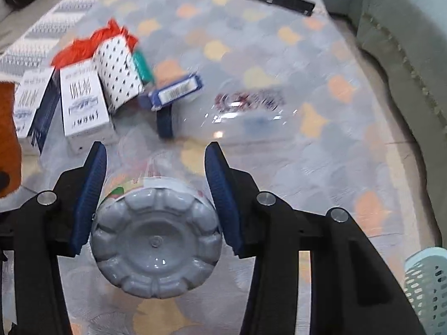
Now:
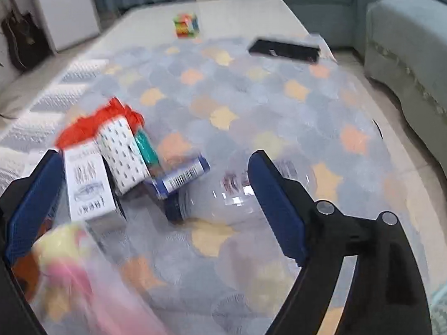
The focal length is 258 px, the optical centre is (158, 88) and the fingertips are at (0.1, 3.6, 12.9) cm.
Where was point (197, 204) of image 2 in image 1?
[188, 121]
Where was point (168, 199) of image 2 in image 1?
[161, 112]
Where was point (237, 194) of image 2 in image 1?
[228, 111]
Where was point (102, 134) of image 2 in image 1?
[100, 51]
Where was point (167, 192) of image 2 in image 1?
[160, 104]
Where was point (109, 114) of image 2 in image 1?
[106, 35]
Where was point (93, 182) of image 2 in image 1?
[88, 97]
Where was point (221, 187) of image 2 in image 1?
[212, 107]
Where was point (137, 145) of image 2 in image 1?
[133, 61]
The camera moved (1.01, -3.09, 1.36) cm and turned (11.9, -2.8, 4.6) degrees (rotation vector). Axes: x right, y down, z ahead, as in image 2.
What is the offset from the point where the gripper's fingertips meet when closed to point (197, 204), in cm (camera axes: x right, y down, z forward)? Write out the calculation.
Match in image 1: (188, 121)
Lens distortion: too large to triangulate
Estimated depth ≈ 22.6 cm
Right of the camera ≈ 3.7 cm
Down from the camera ≈ 11.1 cm
From the fingertips = (right, down, depth) - fingertips = (3.7, 11.1, 22.6) - (0.1, 3.6, 12.9) = (3.6, 7.5, 9.7) cm
Would the fingertips close on that exact spot? no
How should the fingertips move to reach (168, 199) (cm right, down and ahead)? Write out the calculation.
Match in image 1: (161, 112)
Lens distortion: too large to triangulate
Estimated depth ≈ 23.8 cm
Right of the camera ≈ 1.0 cm
Down from the camera ≈ 11.0 cm
From the fingertips = (right, down, depth) - fingertips = (1.0, 11.0, 23.8) - (0.1, 3.6, 12.9) = (0.9, 7.4, 10.9) cm
Would the fingertips close on that exact spot? no
